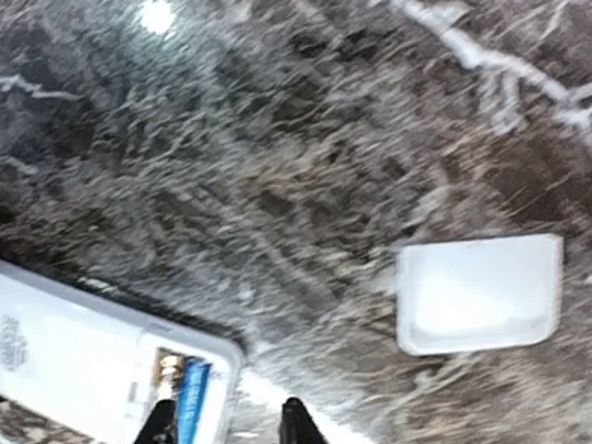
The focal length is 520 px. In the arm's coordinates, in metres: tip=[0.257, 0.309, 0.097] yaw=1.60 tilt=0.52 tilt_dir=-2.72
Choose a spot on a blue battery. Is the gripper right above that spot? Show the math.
Blue battery: pixel (199, 368)
Where the gripper would land: (283, 310)
Offset right in the picture ≈ -0.028 m
Offset up in the picture ≈ -0.020 m
Picture right, in the arm's axes = (cos(yaw), sin(yaw)) = (cos(1.60), sin(1.60)) = (-0.029, 1.000)
Picture up, in the arm's axes = (-sin(yaw), cos(yaw)) = (-1.000, -0.029)
Move = offset right × picture right + offset up × picture up = -0.028 × (-0.029, 1.000) + (-0.020) × (-1.000, -0.029) = (0.021, -0.027) m
New position = tip + move = (0.257, 0.309) + (0.021, -0.027) = (0.278, 0.282) m
Distance to move = √(0.021² + (-0.027)²) = 0.034 m
Lined up (within 0.02 m)? 0.034 ≥ 0.02, so no
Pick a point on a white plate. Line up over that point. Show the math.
White plate: pixel (474, 293)
Where the gripper would land: (283, 310)
Offset right in the picture ≈ 0.067 m
Offset up in the picture ≈ 0.007 m
Picture right, in the arm's axes = (cos(yaw), sin(yaw)) = (cos(1.60), sin(1.60)) = (-0.029, 1.000)
Picture up, in the arm's axes = (-sin(yaw), cos(yaw)) = (-1.000, -0.029)
Move = offset right × picture right + offset up × picture up = 0.067 × (-0.029, 1.000) + 0.007 × (-1.000, -0.029) = (-0.009, 0.067) m
New position = tip + move = (0.257, 0.309) + (-0.009, 0.067) = (0.248, 0.376) m
Distance to move = √((-0.009)² + 0.067²) = 0.068 m
Already lined up (within 0.02 m)? 0.068 ≥ 0.02, so no
